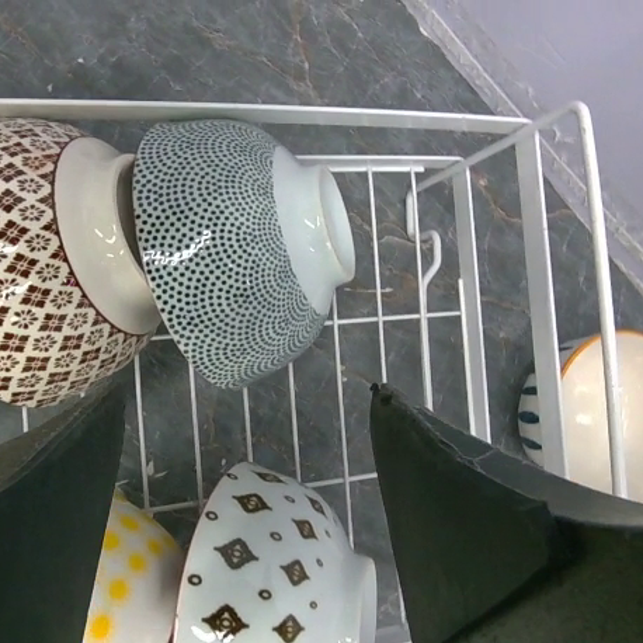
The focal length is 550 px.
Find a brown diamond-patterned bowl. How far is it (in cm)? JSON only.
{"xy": [23, 280], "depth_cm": 16.9}
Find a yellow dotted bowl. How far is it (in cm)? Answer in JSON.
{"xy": [138, 572], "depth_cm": 19.0}
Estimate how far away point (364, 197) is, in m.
0.351
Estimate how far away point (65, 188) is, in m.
0.175
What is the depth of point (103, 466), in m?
0.127
